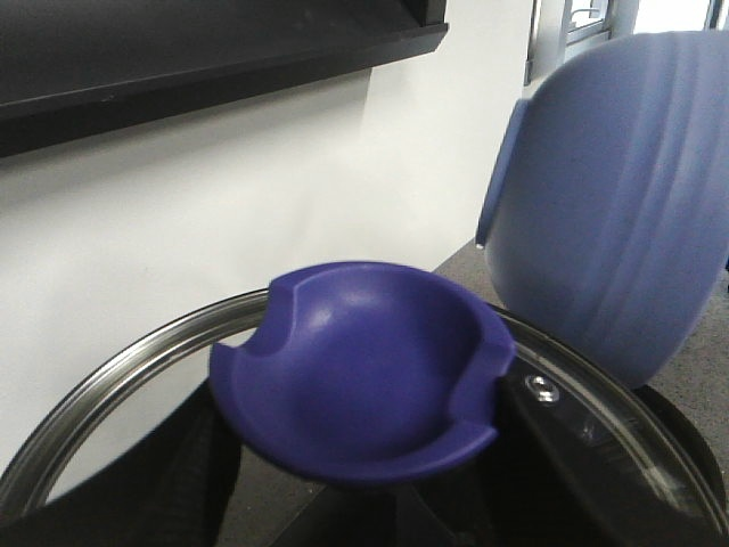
(1) what's the real distance the spot at (636,309) to the spot at (116,506)
No need to be exact.
Solution: 20 centimeters.
(2) Which is closer to where the photo was taken from, the spot at (636,309) or the spot at (116,506)?
Solution: The spot at (116,506).
(3) Is it the spot at (261,308) or the spot at (52,272) that's farther from the camera?
Solution: The spot at (52,272).
(4) What is the range offset of the spot at (391,285) behind the spot at (256,418)? No need to be exact.
Solution: 4 centimeters.
(5) Tell me the distance between the camera and the spot at (542,157). No need to be exact.
Solution: 24 centimeters.
(6) how far the spot at (261,308) from the spot at (542,157)
No need to be exact.
Solution: 13 centimeters.
(7) How far does the spot at (391,285) sit from the spot at (256,418)? No need to be exact.
Solution: 5 centimeters.
